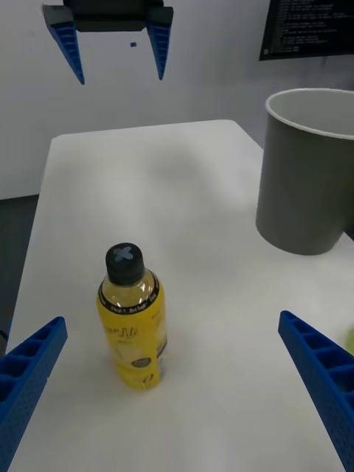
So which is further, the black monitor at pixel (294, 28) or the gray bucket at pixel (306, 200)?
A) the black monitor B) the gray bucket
A
